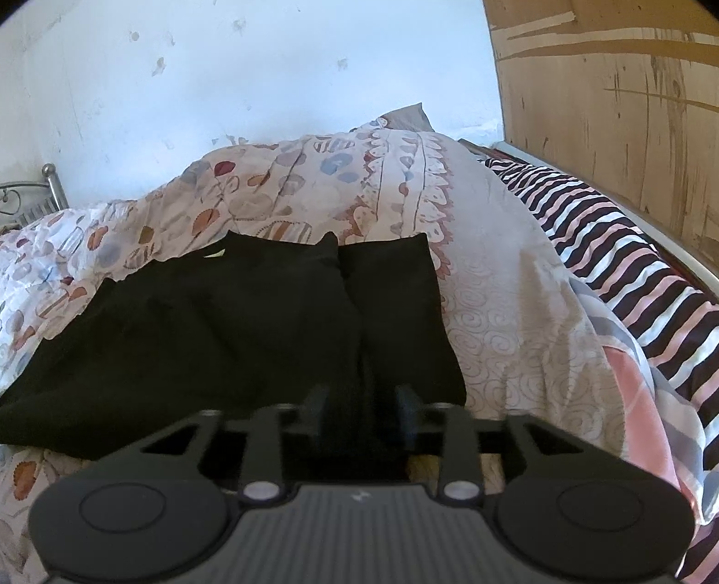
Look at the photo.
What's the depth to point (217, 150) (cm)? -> 66.5 cm
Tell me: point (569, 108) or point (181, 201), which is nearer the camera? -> point (181, 201)
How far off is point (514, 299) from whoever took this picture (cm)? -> 26.0 cm
